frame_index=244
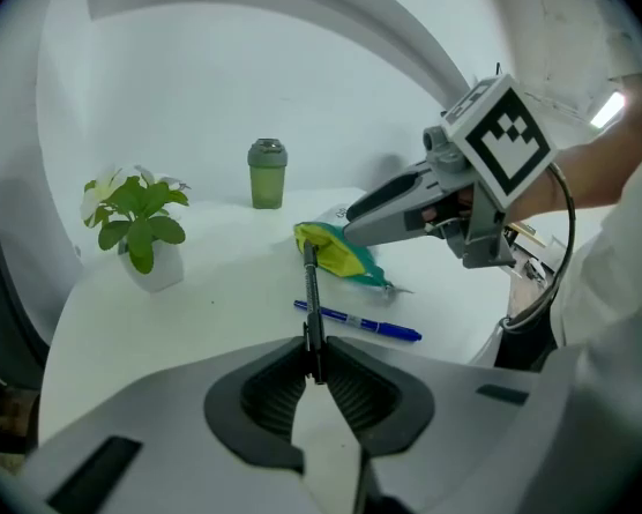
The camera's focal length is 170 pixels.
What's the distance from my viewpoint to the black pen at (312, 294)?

It's about 0.137 meters away.

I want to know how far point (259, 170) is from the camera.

Looks like 0.327 meters.

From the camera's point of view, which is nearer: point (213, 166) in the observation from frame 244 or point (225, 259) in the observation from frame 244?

Point (225, 259) in the observation from frame 244 is in front.

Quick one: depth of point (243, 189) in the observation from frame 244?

The depth is 0.519 meters.

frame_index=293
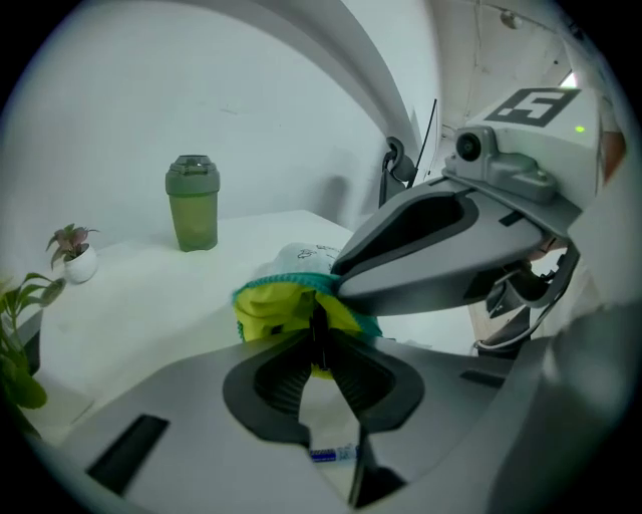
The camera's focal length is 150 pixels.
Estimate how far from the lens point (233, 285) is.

Its depth is about 0.189 meters.

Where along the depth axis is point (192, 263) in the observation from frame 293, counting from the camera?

That's 0.198 meters.

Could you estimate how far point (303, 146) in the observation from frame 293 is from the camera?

Around 0.509 meters.

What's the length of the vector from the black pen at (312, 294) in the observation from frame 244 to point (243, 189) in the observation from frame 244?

0.521 meters or so.

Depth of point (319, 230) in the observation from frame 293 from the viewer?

The camera is 0.435 meters from point (319, 230) in the observation from frame 293.

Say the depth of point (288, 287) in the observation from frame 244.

Somewhere near 0.211 meters.

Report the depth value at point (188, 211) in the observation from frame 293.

I'd say 0.181 meters.

